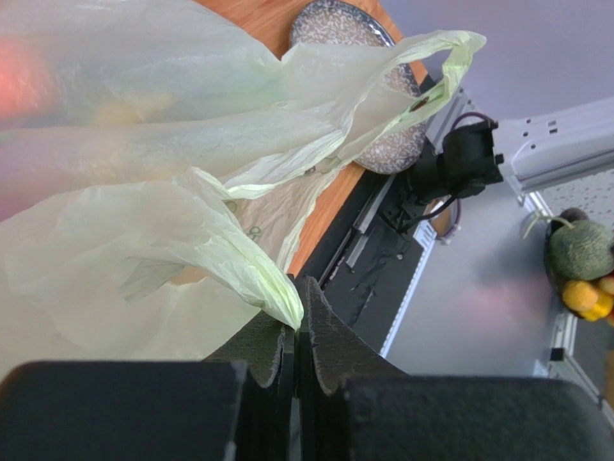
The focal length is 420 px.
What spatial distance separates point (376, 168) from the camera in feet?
1.945

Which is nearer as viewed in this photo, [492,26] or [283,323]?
[283,323]

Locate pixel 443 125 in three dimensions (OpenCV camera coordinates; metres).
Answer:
(0.250, -0.193, 0.766)

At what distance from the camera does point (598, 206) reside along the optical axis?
2.251 metres

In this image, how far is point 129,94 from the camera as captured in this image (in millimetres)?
339

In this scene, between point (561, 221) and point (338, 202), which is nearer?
point (338, 202)

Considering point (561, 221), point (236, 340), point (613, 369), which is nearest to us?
point (236, 340)

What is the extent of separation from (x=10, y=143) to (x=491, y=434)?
34.4 cm

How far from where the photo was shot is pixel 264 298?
109 mm

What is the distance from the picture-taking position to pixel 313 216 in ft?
1.728

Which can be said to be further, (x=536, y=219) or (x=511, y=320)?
(x=536, y=219)

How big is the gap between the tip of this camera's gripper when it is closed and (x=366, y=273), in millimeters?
414

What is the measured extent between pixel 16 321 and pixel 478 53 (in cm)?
80.7

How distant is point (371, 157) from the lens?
23.71 inches

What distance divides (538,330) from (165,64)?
0.797 m

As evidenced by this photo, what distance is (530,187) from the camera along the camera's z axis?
2.920 feet

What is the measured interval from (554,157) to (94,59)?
509 mm

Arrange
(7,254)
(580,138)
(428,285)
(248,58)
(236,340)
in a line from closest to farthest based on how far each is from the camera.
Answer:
(236,340) < (7,254) < (248,58) < (580,138) < (428,285)

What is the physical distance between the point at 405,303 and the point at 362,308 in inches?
3.26

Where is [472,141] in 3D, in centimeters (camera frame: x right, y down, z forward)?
(21.6, -11.6, 54.4)

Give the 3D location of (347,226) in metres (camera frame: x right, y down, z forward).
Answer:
(0.055, -0.005, 0.564)

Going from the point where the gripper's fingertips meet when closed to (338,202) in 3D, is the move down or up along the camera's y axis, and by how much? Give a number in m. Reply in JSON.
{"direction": "up", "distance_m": 0.058}

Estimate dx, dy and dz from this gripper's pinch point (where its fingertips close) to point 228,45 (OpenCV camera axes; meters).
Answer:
(-0.064, -0.180, 0.208)

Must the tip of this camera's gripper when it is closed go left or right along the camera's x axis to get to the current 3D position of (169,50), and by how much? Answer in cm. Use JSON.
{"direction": "left", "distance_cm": 11.2}

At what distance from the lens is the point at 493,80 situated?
0.790m

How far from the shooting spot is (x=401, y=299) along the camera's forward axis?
581 millimetres

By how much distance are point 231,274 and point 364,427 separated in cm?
8.5
